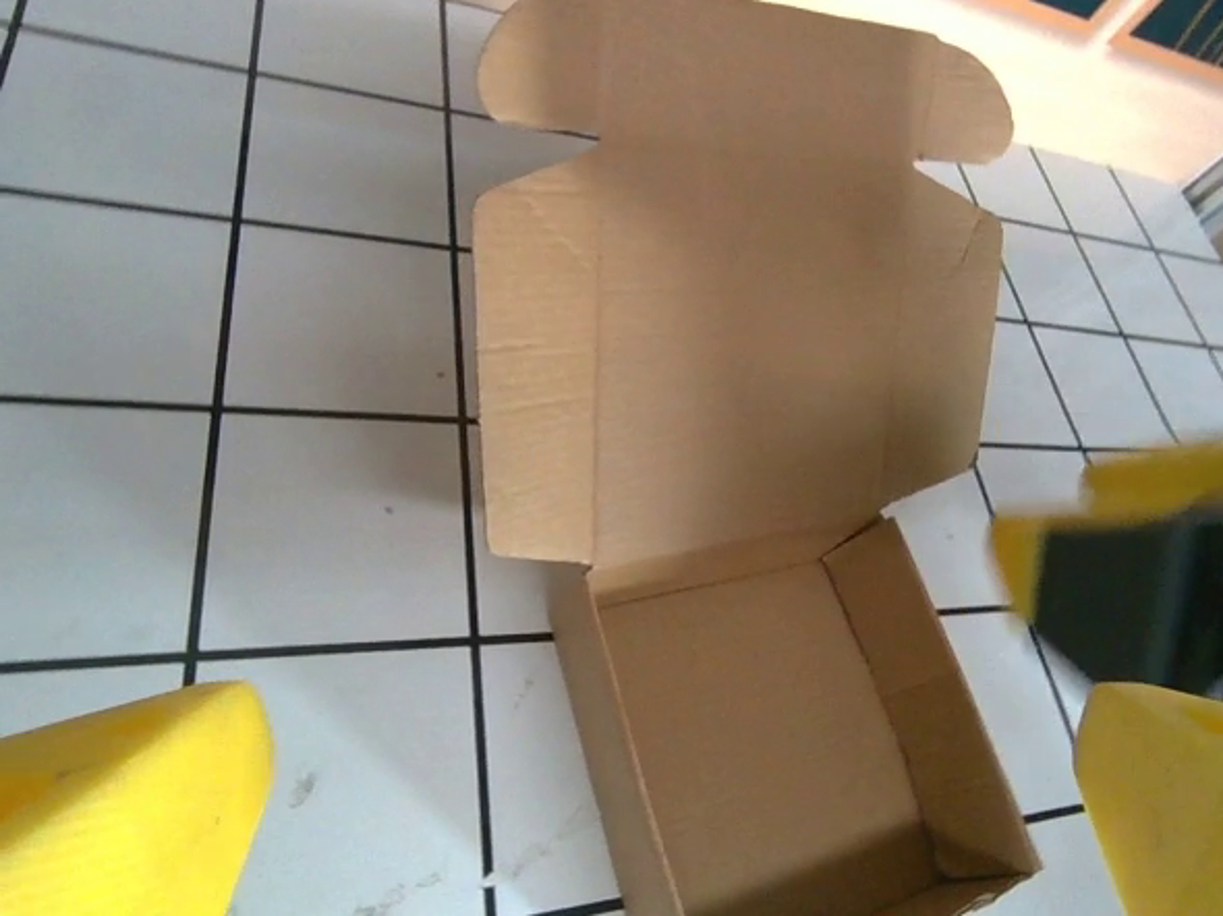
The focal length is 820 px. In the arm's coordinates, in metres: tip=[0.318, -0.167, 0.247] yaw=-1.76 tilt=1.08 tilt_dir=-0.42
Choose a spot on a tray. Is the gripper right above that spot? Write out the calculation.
Tray: at (763, 734)
Going straight down, the gripper lands at: (382, 868)
Offset right in the image ≈ 0.149 m
Offset up in the image ≈ 0.057 m
Image right, in the arm's axes = (cos(yaw), sin(yaw)) = (cos(-1.76), sin(-1.76)) = (-0.188, -0.982)
Image up, in the arm's axes = (-sin(yaw), cos(yaw)) = (0.982, -0.188)
Move = offset right * image right + offset up * image up = 0.149 * (-0.188, -0.982) + 0.057 * (0.982, -0.188) = (0.028, -0.157) m
Goal = tip + move = (0.318, -0.167) + (0.028, -0.157) = (0.346, -0.324) m
Distance to move = sqrt(0.028^2 + (-0.157)^2) = 0.159 m
Lined up (within 0.02 m)? 0.159 >= 0.02, so no
